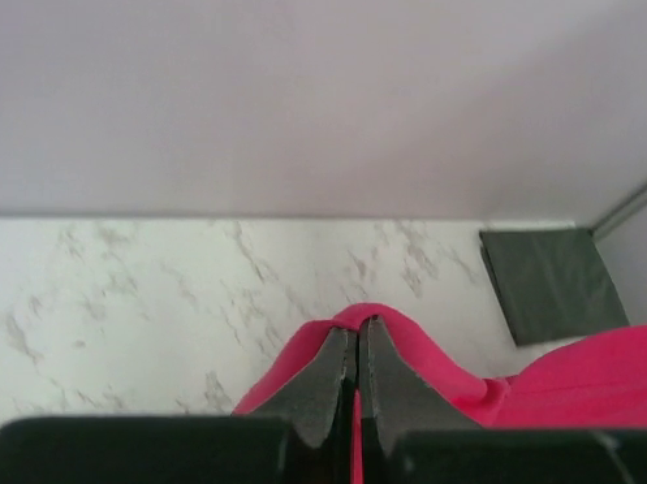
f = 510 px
Measured from the camera, the surface at (x=90, y=173) is 62.0 cm away.
The distance separating the surface at (x=173, y=381) and the surface at (x=90, y=173) is roughly 26.2 cm.
The range from the camera to the surface at (x=50, y=13) is 44.6 cm.
